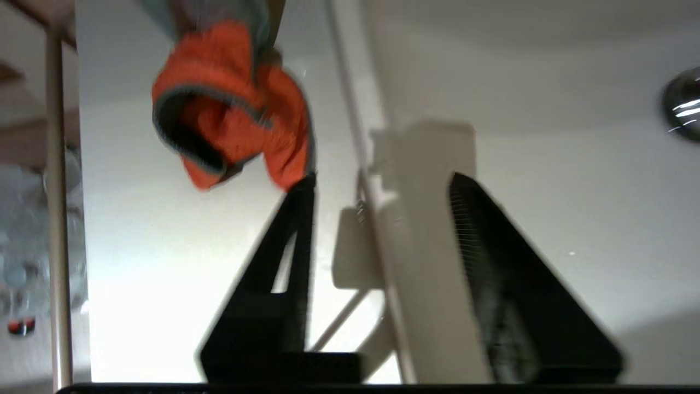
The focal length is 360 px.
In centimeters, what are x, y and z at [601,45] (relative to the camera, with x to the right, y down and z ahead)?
(23.7, -14.8, 33.1)

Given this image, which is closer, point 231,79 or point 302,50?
point 231,79

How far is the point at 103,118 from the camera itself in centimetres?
30.8

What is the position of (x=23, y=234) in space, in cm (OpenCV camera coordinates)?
(-53.6, 5.3, 57.7)

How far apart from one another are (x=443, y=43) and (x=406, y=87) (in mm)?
60

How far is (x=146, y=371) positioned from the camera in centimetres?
26.6

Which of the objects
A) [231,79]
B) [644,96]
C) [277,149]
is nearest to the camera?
[231,79]

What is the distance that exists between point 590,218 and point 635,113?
11.1cm

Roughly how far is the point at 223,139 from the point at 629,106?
0.359m

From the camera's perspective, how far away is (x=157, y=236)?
0.285 metres

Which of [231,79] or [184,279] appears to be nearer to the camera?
[231,79]

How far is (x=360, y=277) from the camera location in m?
0.267

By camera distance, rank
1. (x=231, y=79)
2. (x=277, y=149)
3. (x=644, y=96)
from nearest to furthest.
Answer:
(x=231, y=79), (x=277, y=149), (x=644, y=96)

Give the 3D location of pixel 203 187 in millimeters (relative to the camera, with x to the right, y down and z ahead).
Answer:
(-114, -11, 276)

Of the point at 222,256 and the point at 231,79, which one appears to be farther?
the point at 222,256

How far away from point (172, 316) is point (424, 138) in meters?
0.247

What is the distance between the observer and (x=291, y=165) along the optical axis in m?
0.262

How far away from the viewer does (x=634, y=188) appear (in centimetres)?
30.7

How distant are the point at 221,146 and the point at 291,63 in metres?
0.097

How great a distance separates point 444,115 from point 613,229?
17.3 centimetres

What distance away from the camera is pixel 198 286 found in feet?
0.901

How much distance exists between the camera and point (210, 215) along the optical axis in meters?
0.284

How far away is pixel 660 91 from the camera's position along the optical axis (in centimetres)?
32.4
